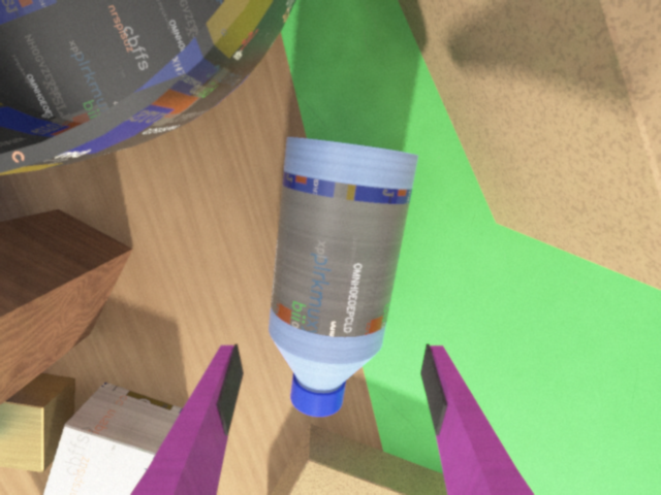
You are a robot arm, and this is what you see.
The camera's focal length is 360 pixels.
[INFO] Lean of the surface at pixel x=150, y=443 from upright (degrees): 0
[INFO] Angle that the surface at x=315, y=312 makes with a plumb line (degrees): 75
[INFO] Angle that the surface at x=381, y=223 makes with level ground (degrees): 28
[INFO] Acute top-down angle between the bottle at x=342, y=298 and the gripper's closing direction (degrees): 82
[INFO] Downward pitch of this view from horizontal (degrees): 75
